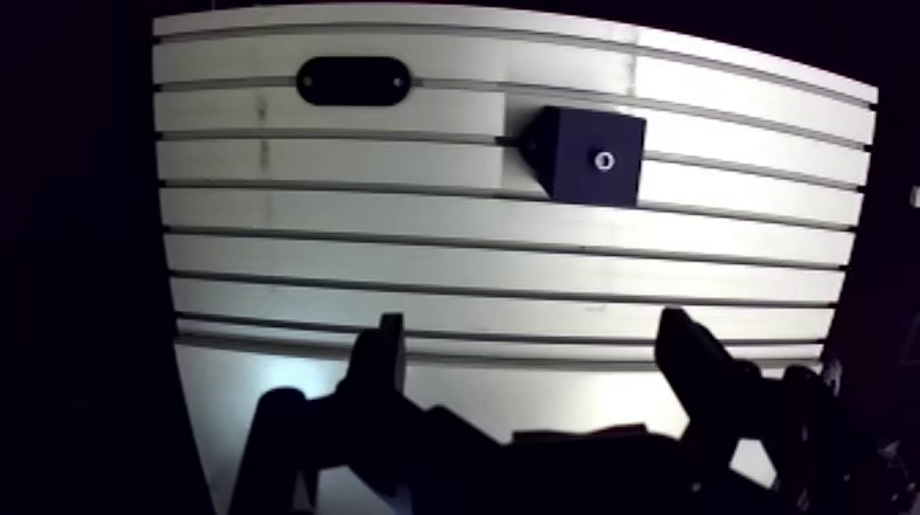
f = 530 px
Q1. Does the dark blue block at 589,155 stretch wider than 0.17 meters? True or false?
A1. False.

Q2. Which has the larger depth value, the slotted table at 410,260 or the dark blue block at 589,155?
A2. The slotted table.

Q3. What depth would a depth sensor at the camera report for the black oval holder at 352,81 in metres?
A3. About 0.443 meters.

